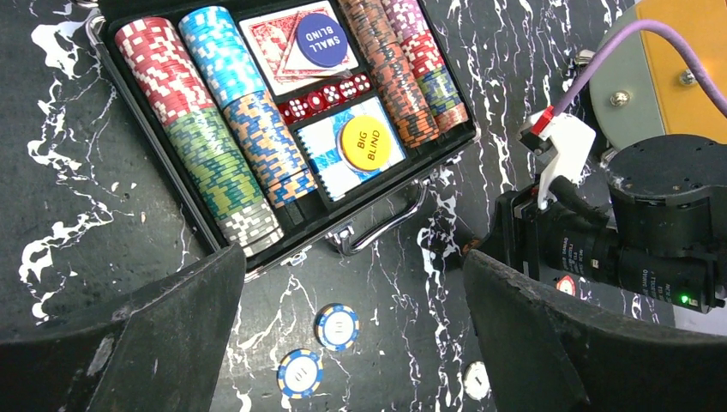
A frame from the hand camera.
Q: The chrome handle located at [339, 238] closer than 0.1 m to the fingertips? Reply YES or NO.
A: NO
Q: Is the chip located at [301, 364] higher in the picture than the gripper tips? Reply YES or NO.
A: NO
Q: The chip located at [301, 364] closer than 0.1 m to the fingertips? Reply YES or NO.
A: NO
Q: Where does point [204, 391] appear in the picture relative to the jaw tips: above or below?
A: below
